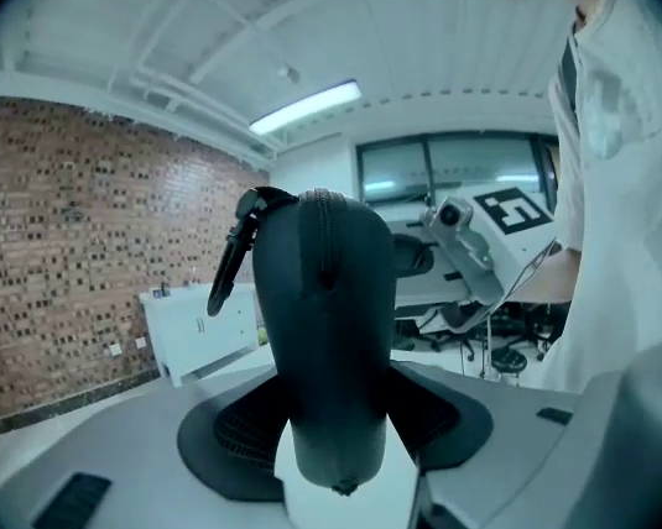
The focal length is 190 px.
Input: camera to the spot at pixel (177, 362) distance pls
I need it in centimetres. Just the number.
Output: 113.3
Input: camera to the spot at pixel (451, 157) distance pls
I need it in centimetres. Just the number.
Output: 204.8
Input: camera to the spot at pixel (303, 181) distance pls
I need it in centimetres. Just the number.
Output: 255.2
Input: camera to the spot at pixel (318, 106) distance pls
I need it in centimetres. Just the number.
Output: 149.5
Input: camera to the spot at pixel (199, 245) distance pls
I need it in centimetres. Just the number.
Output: 181.6
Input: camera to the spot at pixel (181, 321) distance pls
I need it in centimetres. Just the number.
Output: 121.7
